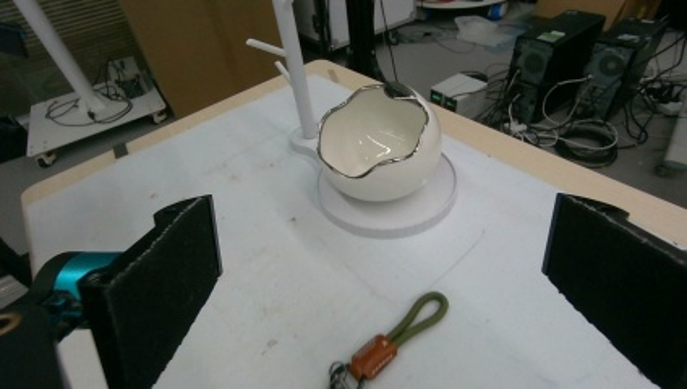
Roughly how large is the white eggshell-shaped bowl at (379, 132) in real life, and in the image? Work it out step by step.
Actual span: about 13.1 cm
Edge pixels: (318, 142), (439, 142)
Span in the image = 439 - 318 = 121 px
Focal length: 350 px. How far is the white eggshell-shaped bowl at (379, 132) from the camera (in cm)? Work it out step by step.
Depth = focal length * actual span / span in the image = 350 * 13.1 / 121 = 37.9 cm
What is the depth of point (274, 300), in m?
0.33
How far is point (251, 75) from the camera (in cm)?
202.0
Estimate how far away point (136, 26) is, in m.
1.61
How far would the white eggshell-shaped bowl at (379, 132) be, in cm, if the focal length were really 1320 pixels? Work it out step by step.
Depth = focal length * actual span / span in the image = 1320 * 13.1 / 121 = 142.9 cm
